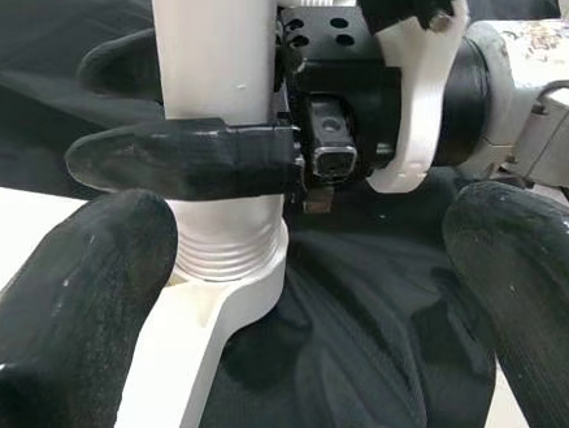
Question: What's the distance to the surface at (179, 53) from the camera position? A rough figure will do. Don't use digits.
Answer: Fourteen centimetres.

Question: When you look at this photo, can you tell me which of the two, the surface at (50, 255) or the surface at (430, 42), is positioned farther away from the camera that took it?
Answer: The surface at (430, 42).

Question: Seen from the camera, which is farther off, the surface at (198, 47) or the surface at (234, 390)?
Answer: The surface at (234, 390).

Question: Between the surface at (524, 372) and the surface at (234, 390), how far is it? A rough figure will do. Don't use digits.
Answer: Fifteen centimetres.

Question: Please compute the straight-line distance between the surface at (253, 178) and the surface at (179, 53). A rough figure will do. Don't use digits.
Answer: Four centimetres.

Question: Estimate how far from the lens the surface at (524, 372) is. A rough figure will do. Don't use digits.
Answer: Eight centimetres.

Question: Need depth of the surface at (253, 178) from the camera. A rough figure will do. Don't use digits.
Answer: Fifteen centimetres.

